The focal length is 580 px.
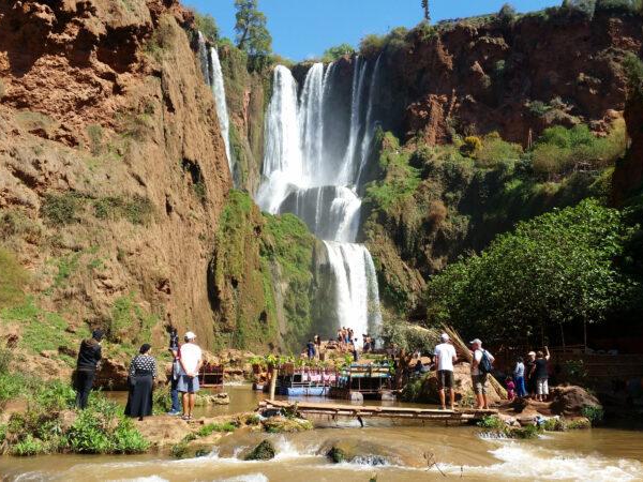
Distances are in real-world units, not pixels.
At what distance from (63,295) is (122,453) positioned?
45.4 feet

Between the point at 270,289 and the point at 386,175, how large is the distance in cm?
2362

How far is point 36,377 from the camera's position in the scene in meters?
14.7

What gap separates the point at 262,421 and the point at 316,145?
60669 mm

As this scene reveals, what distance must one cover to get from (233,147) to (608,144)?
3494cm

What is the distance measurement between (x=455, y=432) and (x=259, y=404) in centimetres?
436

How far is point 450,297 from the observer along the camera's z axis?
1109 inches

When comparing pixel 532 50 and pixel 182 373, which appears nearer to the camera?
pixel 182 373

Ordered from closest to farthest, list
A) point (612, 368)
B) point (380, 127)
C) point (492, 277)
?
point (612, 368)
point (492, 277)
point (380, 127)

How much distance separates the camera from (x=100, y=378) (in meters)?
19.1

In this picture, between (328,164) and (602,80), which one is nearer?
(602,80)

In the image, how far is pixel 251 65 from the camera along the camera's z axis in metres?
70.4

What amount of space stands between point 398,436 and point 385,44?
65.9 metres

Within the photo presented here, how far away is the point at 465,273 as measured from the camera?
2818 centimetres

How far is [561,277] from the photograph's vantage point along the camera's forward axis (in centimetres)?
2066

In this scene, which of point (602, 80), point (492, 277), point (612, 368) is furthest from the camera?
point (602, 80)

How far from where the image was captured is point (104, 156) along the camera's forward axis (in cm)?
2754

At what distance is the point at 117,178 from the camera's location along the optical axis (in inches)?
1064

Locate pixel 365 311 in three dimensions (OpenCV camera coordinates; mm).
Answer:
(3748, 5902, 49106)

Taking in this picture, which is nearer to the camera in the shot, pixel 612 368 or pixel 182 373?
pixel 182 373

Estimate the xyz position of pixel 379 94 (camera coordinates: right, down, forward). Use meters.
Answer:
(7.05, -17.64, 70.40)

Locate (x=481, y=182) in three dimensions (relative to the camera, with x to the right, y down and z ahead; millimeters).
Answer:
(15030, -5477, 54596)

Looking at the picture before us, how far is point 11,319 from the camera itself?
19.2 meters
